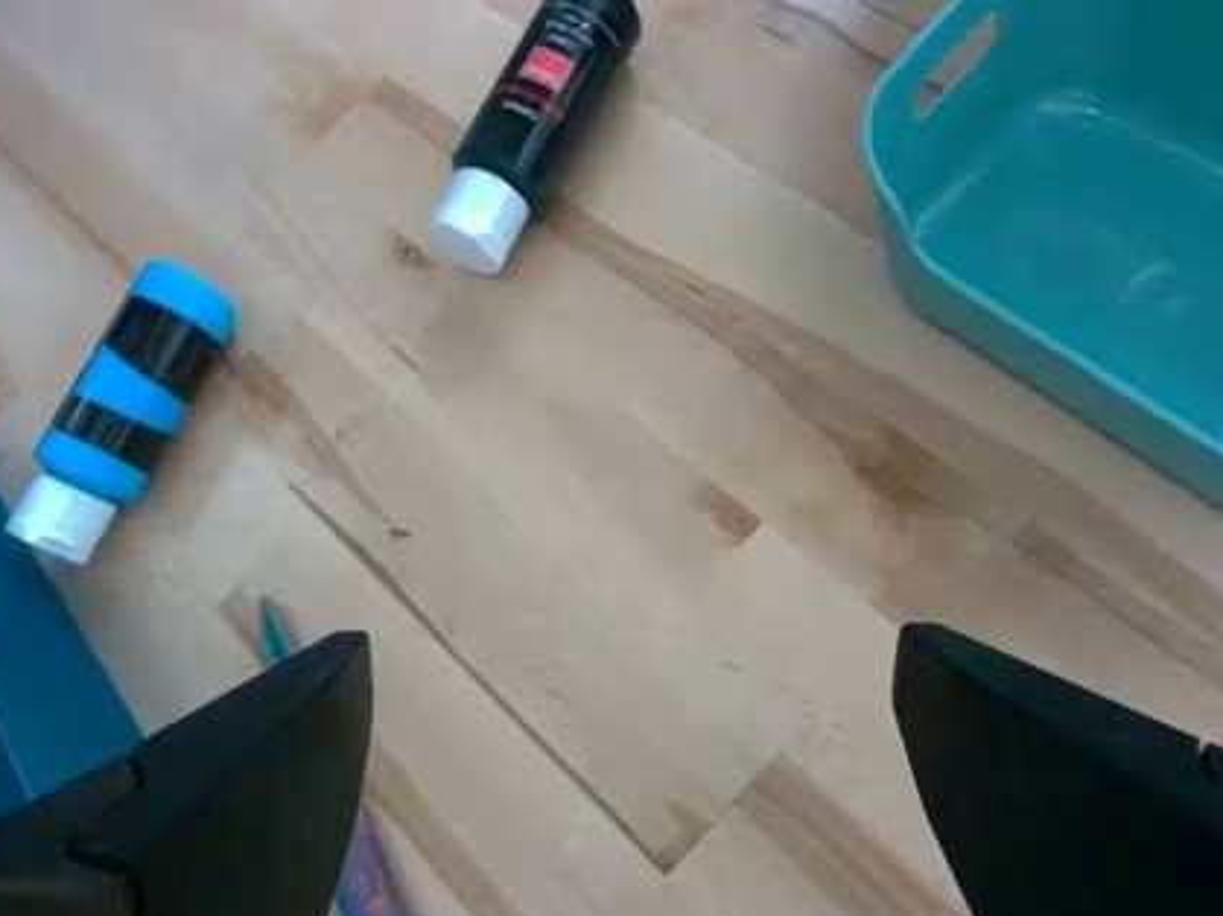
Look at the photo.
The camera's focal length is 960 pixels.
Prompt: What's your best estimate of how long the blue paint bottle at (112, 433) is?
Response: 9.9 cm

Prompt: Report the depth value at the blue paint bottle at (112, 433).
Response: 29.9 cm

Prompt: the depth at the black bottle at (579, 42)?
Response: 29.9 cm

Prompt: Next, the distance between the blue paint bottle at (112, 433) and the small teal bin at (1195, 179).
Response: 32.6 cm

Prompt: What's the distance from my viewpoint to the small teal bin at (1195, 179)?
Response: 26.1 cm

